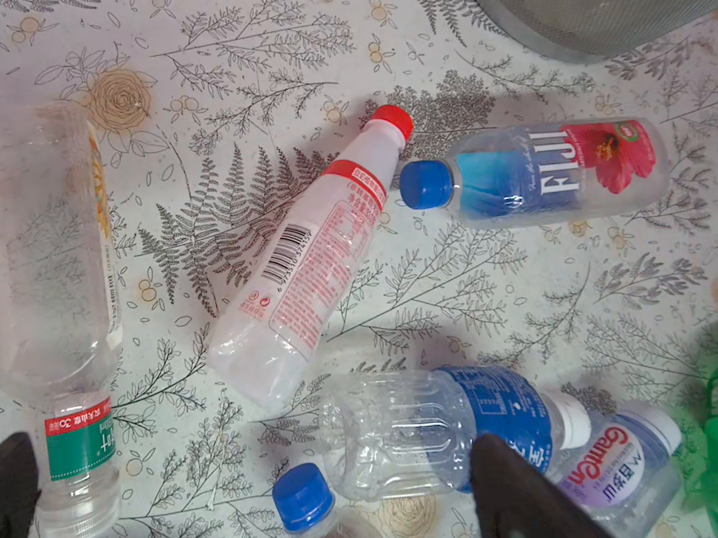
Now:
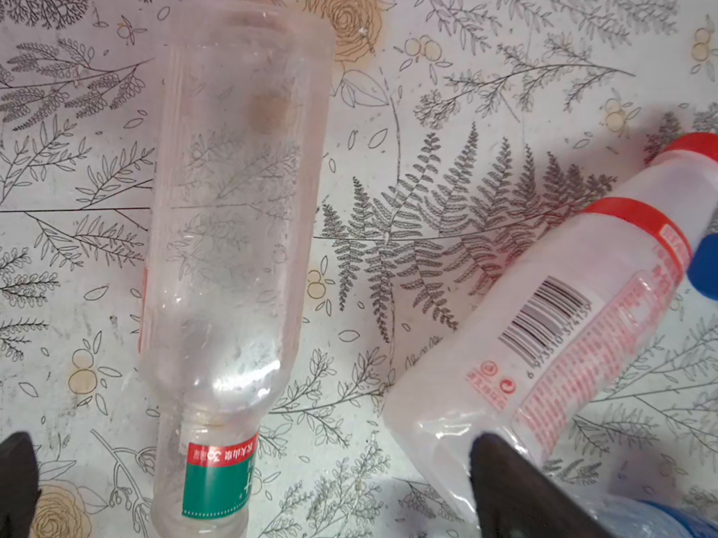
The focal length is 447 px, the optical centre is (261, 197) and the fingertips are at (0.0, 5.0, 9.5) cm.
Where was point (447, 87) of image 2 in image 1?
[208, 125]
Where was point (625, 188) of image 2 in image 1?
[340, 155]
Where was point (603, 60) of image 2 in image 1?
[312, 79]
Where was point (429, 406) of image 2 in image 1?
[222, 338]
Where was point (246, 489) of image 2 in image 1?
[105, 450]
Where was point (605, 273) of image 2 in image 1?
[319, 209]
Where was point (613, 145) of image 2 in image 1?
[338, 131]
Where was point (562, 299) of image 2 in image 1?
[295, 235]
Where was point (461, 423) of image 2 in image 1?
[240, 338]
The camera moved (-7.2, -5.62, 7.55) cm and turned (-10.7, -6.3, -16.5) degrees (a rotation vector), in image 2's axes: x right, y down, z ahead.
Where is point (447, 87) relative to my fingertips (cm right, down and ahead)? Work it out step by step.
In image 1: (208, 125)
Lens distortion: small
With the camera's turn undone = (208, 125) rotated by (10.7, 6.3, 16.5) degrees = (291, 31)
Shift in x = 291 − 447 = -156 px
Pixels from centre = 291 − 261 = 30 px
Depth = (focal length × move right − pixels from centre × move ahead) / shift = (447 × (-7.2) − 30 × 7.55) / (-156) = (-3218.4 − 226.5) / (-156) = -3444.9 / (-156) = 22.1 cm
Right of the camera ≈ 9.2 cm
Down from the camera ≈ -5.1 cm
Offset = (right, down, depth) − fingertips = (9.2, -5.1, 22.1) − (0.0, 5.0, 9.5) = (9.2, -10.1, 12.6) cm
Between the fingers? no
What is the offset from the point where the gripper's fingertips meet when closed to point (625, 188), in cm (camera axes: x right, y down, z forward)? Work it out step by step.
In image 1: (340, 155)
Lens distortion: small
With the camera's turn undone = (340, 155) rotated by (10.7, 6.3, 16.5) degrees = (416, 100)
Shift in x = 416 − 625 = -209 px
Pixels from centre = 416 − 261 = 155 px
Depth = (focal length × move right − pixels from centre × move ahead) / shift = (447 × (-7.2) − 155 × 7.55) / (-209) = (-3218.4 − 1170.25) / (-209) = -4388.65 / (-209) = 21.0 cm
Right of the camera = (x − centre x) × depth / focal length = (625 − 261) × 21.0 / 447 = 17.1 cm
Down from the camera = (y − centre y) × depth / focal length = (188 − 197) × 21.0 / 447 = -0.4 cm
Offset = (right, down, depth) − fingertips = (17.1, -0.4, 21.0) − (0.0, 5.0, 9.5) = (17.1, -5.4, 11.5) cm
Between the fingers? no
